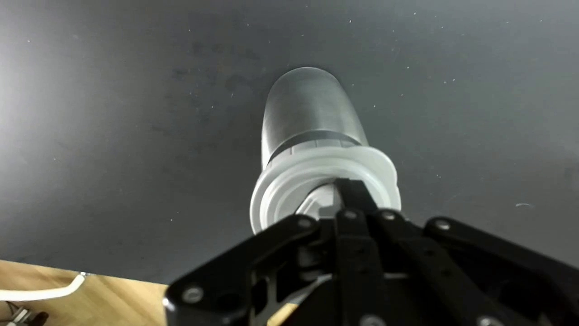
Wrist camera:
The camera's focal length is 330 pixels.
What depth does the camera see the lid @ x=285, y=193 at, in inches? 7.2
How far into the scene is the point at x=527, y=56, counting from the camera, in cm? 38.1
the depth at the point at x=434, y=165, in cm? 44.1
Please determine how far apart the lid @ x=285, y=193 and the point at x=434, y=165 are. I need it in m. 0.323
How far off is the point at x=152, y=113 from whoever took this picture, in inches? 16.0
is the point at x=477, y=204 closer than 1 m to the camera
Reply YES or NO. YES
